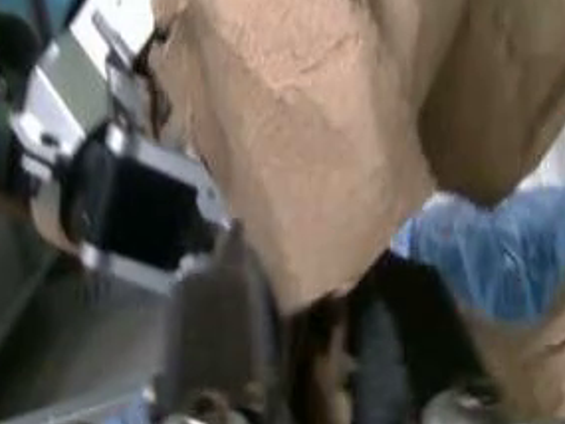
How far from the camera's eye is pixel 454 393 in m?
0.095

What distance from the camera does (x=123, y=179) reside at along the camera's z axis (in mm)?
225

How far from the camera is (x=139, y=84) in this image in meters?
0.252

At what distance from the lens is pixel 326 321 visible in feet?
0.387

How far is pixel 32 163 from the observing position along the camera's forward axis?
250mm

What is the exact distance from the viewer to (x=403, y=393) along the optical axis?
98 mm
